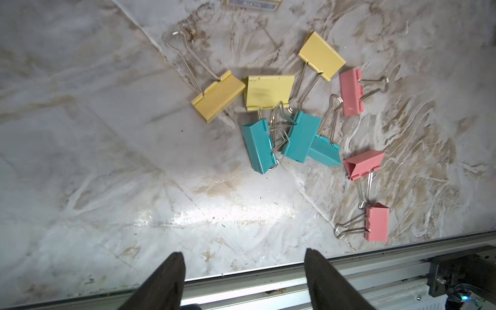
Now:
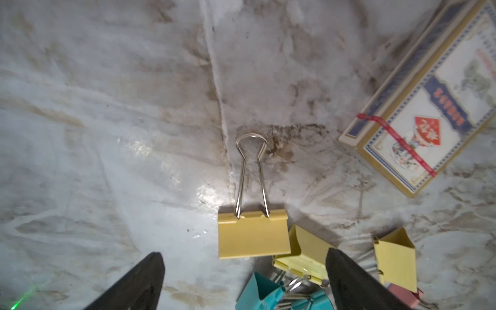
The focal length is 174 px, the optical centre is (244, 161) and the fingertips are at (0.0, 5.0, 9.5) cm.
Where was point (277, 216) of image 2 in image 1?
[225, 76]
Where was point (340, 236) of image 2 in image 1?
[277, 68]
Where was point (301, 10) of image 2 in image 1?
out of view
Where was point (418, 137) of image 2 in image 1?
out of view
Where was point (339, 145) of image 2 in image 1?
[225, 8]
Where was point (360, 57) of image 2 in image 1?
out of view
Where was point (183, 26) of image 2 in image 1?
out of view
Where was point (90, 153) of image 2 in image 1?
[88, 114]
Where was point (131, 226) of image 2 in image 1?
[144, 153]
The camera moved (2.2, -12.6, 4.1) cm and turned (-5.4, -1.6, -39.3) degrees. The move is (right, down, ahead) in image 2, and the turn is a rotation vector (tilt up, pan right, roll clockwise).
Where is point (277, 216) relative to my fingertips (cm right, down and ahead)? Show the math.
In image 1: (225, 76)
Lens distortion: small
Corrected for the turn = (225, 76) rotated by (5.4, 1.6, 39.3) degrees = (296, 65)
Parallax in y = 65 - 216 = -151 px
Pixels from centre = 65 - 161 = -96 px
Depth = (focal length * move down - pixels from centre * move ahead) / parallax = (174 * (-12.6) - (-96) * 4.1) / (-151) = (-2192.4 - (-393.6)) / (-151) = -1798.8 / (-151) = 11.9 cm
Right of the camera ≈ 2.2 cm
Down from the camera ≈ 3.5 cm
From the fingertips = (right, down, depth) - fingertips = (2.2, 3.5, 11.9) - (0.0, 5.0, 9.5) = (2.2, -1.5, 2.4) cm
Between the fingers? no
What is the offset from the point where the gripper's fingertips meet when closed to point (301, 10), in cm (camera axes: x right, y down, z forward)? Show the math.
In image 1: out of view, so can't triangulate
Depth ≈ 9.2 cm
Right of the camera ≈ 3.0 cm
Down from the camera ≈ -7.5 cm
From the fingertips = (right, down, depth) - fingertips = (3.0, -7.5, 9.2) - (0.0, 5.0, 9.5) = (3.0, -12.5, -0.3) cm
Between the fingers? no
